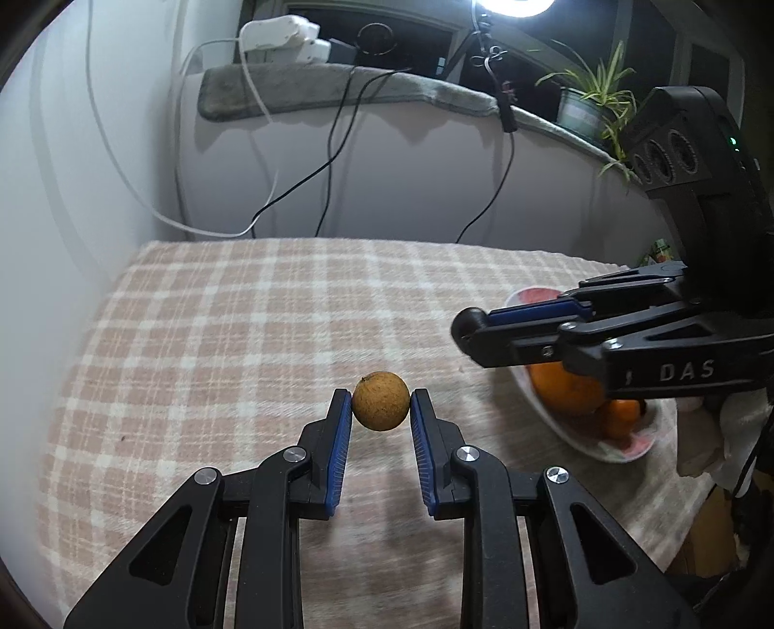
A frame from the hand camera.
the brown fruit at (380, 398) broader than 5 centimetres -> no
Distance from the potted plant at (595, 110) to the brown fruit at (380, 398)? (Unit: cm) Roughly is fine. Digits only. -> 70
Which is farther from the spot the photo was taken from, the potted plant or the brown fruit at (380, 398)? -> potted plant
